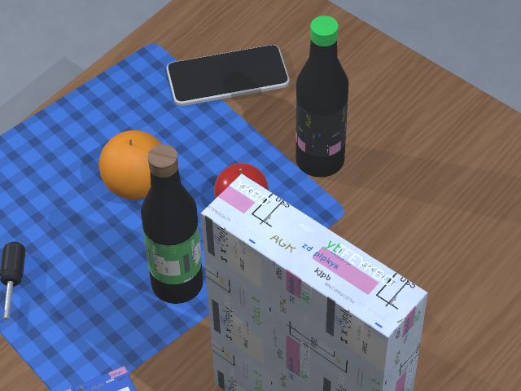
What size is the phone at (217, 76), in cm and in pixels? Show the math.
Physical size: about 14.9 cm
Edge pixels: (170, 85), (284, 65)
Size in the image = sqrt((284 - 170)^2 + (85 - 65)^2) = 116 px
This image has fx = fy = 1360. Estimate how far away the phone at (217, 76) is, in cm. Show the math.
Distance = focal length * physical size / size in the image = 1360 * 14.9 / 116 = 174.7 cm
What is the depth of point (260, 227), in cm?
121.5
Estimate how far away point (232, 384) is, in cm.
144.5
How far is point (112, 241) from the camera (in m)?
1.593
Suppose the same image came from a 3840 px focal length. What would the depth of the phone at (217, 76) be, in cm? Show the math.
Distance = focal length * physical size / size in the image = 3840 * 14.9 / 116 = 493.2 cm
